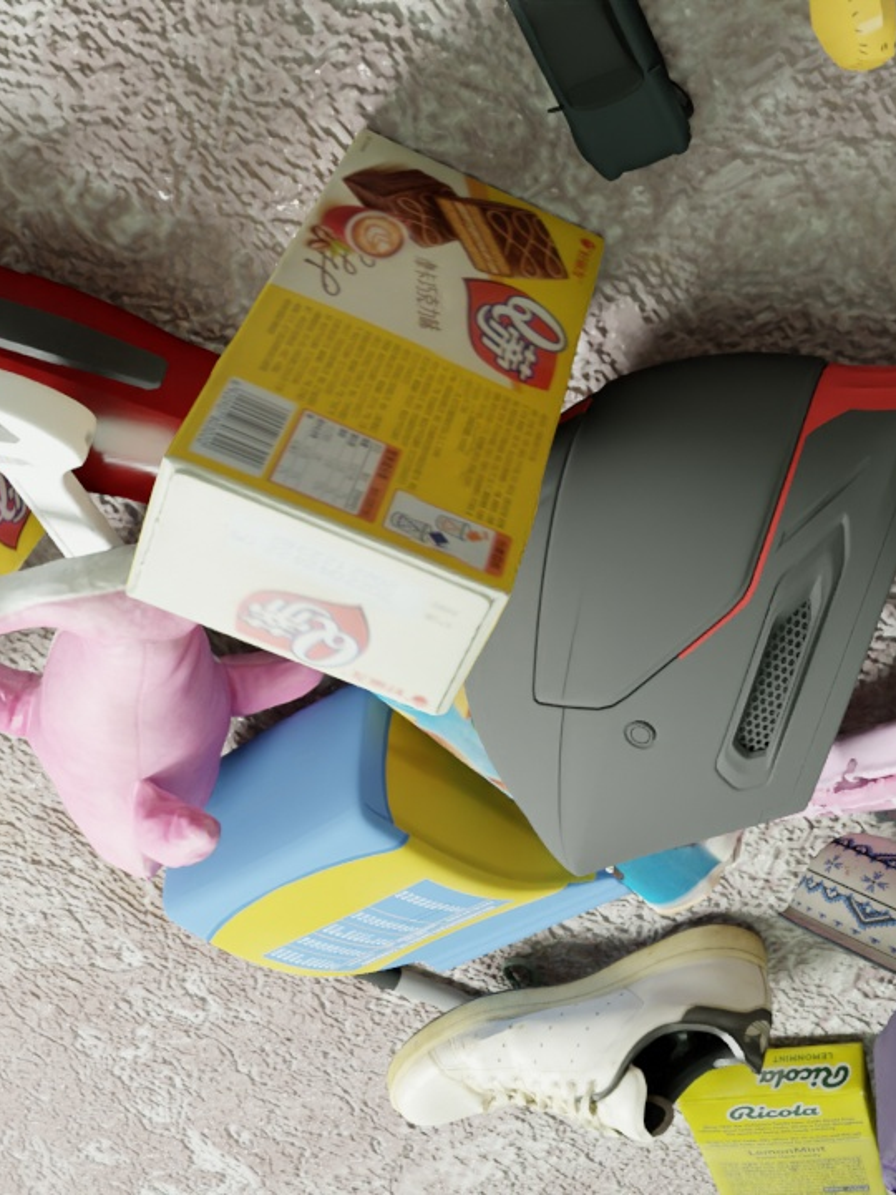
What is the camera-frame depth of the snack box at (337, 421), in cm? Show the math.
Edges: (470, 174), (271, 654)
Real size parallel to the image plane ~ 18.5 cm
Size in pixels = sqrt((470 - 271)**2 + (654 - 174)**2) = 520 px
Focal length ~ 1520 px
Distance = focal length * real size / size in pixels = 1520 * 18.5 / 520 = 54.1 cm
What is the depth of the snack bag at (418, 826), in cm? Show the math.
Edges: (163, 900), (627, 891)
Real size parallel to the image plane ~ 25.3 cm
Size in pixels = sqrt((627 - 163)**2 + (900 - 891)**2) = 464 px
Distance = focal length * real size / size in pixels = 1520 * 25.3 / 464 = 82.9 cm
